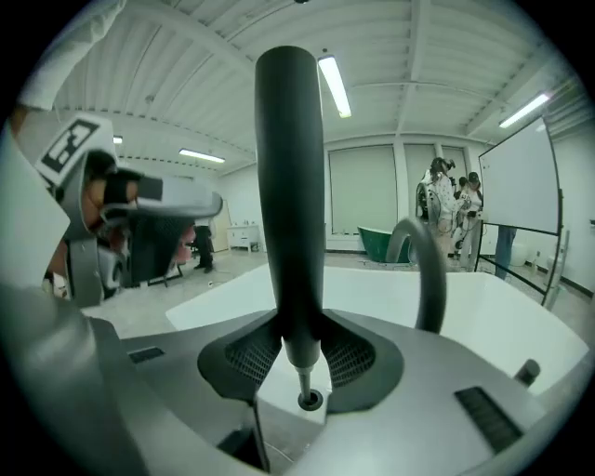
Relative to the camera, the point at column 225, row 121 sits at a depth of 3.10 m.
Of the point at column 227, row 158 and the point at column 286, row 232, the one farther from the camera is the point at column 227, row 158.
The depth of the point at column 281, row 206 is 0.07 m.
